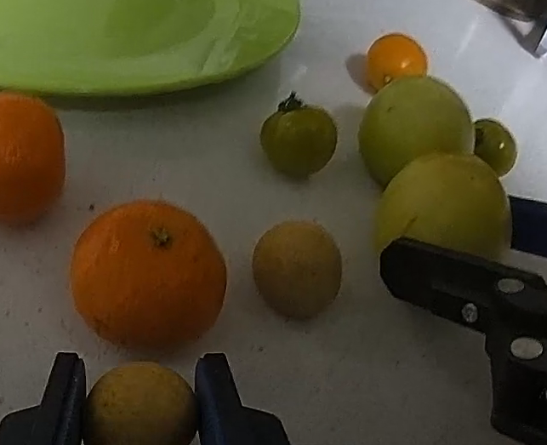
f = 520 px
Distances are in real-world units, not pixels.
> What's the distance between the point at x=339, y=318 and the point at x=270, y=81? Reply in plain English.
Close to 12.8 cm.
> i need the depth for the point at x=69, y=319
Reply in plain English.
Roughly 14.4 cm.
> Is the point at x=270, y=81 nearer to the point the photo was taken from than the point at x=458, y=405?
No.
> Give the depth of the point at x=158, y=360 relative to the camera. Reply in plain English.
The point at x=158, y=360 sits about 14.4 cm away.
